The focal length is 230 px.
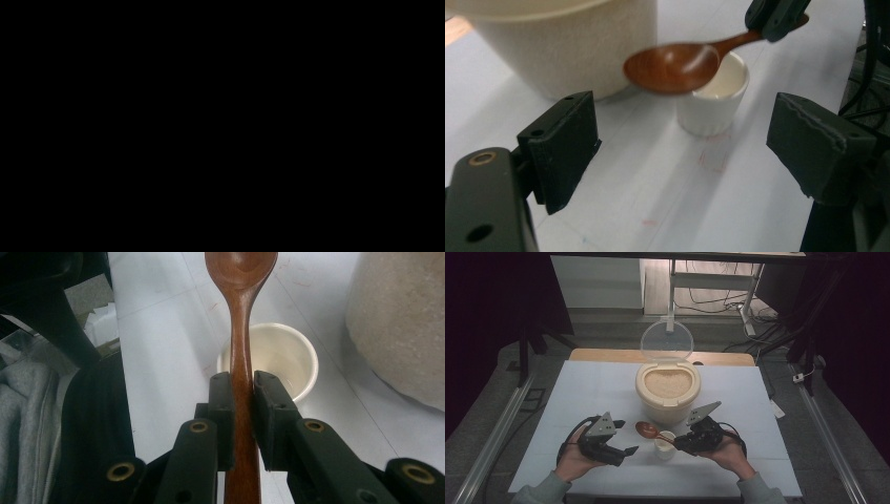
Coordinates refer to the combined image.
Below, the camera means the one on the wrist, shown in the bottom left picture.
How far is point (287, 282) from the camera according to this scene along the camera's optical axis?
10.24 inches

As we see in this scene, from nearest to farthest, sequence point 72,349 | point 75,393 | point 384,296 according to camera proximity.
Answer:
point 384,296 < point 75,393 < point 72,349

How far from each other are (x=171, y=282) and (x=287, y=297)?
0.486 feet

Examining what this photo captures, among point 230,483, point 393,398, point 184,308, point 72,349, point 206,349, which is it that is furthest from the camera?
point 72,349

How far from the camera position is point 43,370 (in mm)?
338

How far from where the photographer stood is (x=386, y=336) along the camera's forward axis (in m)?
0.145

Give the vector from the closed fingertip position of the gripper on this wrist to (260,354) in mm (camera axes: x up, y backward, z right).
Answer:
(25, -72, 22)

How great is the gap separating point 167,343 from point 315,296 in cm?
16.9

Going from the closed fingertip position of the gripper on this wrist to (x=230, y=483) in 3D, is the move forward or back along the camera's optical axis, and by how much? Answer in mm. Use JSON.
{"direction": "back", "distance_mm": 31}

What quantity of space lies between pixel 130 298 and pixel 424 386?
0.309 metres

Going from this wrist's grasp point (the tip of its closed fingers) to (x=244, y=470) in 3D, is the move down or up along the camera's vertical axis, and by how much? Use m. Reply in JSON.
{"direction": "down", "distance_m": 0.027}

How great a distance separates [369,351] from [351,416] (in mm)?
55

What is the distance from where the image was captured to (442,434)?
0.170m

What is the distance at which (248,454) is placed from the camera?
85mm

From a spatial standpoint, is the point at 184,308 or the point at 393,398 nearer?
the point at 393,398

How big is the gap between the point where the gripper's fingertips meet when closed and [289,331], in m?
0.065

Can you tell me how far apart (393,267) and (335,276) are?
145mm

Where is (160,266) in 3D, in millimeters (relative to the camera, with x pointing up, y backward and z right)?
(153, -311, -85)

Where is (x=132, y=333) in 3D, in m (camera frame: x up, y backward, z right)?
(0.052, -0.269, -0.106)

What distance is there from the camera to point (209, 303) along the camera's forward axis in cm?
26.9

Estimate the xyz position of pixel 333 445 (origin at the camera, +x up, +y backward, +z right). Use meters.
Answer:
(-0.018, -0.061, 0.030)

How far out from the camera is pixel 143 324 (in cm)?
27.2

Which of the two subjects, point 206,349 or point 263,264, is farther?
point 206,349

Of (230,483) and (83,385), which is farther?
(83,385)

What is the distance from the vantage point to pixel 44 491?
0.857 ft

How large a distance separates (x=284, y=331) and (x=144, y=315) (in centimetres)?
19.0

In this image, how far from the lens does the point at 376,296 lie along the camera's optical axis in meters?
0.142
